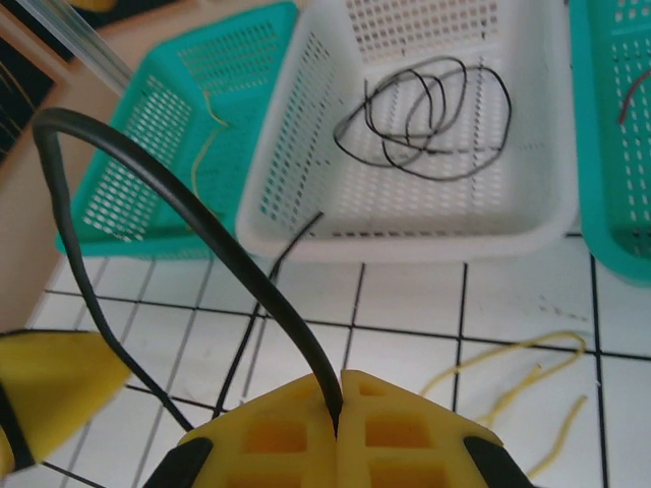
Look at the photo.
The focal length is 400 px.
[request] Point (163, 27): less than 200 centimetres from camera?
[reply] Yes.
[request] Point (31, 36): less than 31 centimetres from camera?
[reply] No.
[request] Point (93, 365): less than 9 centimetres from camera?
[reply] No.
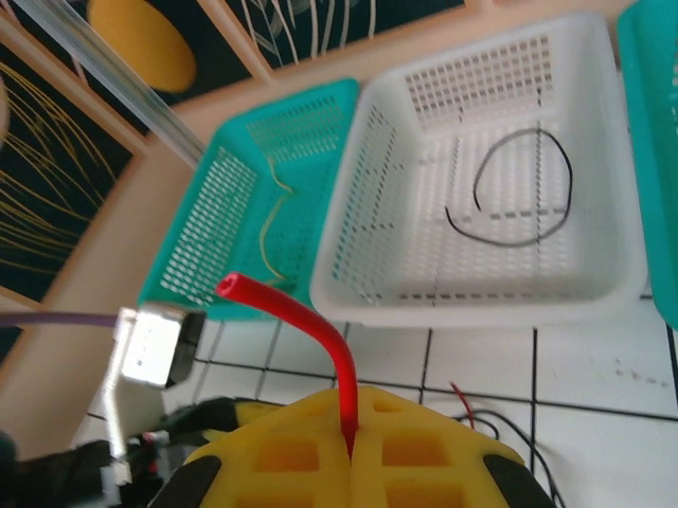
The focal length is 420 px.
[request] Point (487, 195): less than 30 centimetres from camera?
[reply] No.
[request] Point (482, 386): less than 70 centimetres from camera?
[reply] Yes.
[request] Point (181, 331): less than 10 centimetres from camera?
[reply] No.
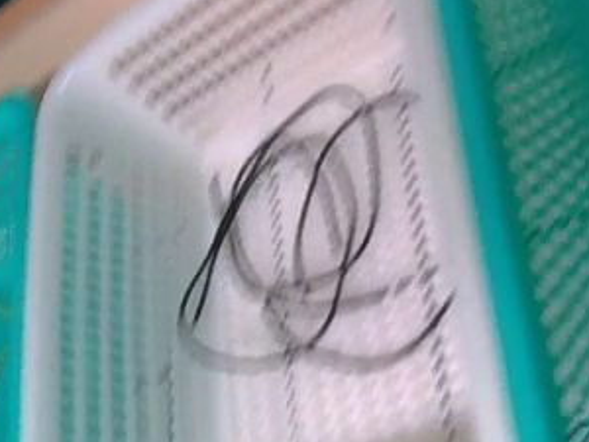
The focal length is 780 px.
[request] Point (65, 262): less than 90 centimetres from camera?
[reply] Yes.
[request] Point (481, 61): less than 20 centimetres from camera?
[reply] No.
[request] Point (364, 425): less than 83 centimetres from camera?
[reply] Yes.
